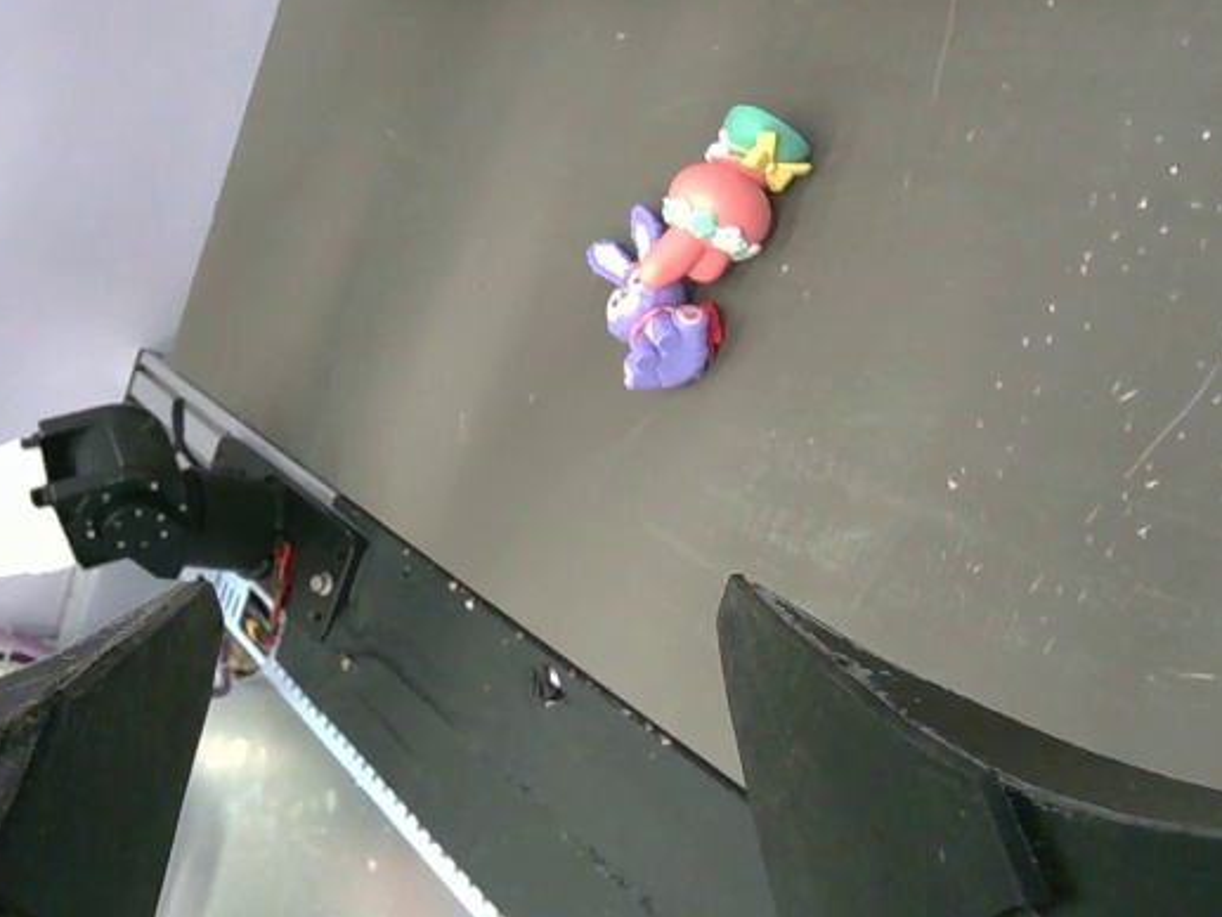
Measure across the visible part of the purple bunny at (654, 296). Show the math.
Real span: about 3.6 cm
Endpoints: (605, 311), (689, 286)
Span in pixels = sqrt((689 - 605)^2 + (311 - 286)^2) = 88 px
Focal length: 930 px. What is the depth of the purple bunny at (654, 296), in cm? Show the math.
Depth = focal length * real span / span in pixels = 930 * 3.6 / 88 = 38.0 cm
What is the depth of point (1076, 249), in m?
0.295
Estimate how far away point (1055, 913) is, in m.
0.063
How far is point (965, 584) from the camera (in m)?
0.304
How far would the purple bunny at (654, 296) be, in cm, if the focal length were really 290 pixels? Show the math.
Depth = focal length * real span / span in pixels = 290 * 3.6 / 88 = 11.9 cm
